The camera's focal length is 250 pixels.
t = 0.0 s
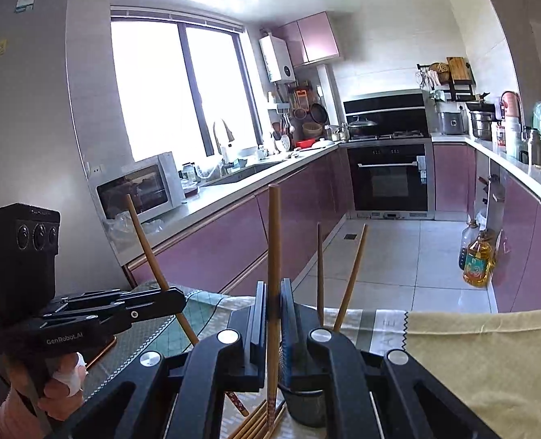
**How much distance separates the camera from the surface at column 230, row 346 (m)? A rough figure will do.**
0.07

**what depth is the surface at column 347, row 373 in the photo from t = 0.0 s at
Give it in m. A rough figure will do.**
0.06

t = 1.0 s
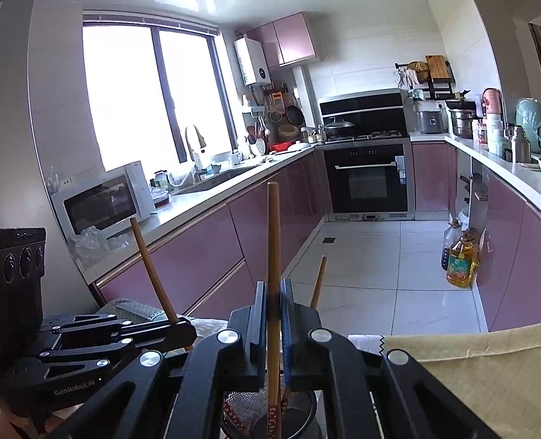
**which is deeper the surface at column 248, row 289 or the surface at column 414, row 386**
surface at column 248, row 289

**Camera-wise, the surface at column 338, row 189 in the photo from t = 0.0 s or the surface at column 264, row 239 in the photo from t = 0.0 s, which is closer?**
surface at column 264, row 239 in the photo from t = 0.0 s

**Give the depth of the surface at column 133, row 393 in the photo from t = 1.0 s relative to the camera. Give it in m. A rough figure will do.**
0.05

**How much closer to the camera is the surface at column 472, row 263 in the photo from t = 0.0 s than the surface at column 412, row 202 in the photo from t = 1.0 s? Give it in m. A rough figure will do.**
0.92

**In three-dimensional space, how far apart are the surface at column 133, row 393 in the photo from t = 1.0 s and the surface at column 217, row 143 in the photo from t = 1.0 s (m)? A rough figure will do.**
2.34

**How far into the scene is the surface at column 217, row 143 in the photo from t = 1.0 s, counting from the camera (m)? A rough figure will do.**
2.21

